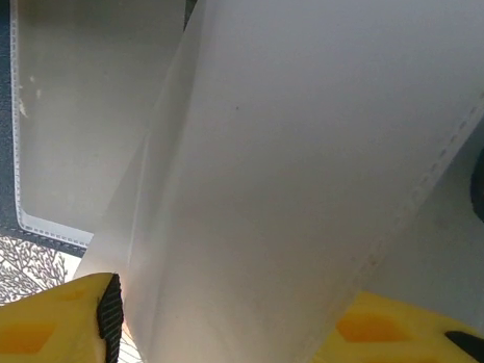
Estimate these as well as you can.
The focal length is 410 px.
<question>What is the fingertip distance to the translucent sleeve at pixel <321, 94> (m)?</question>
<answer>approx. 0.053m</answer>
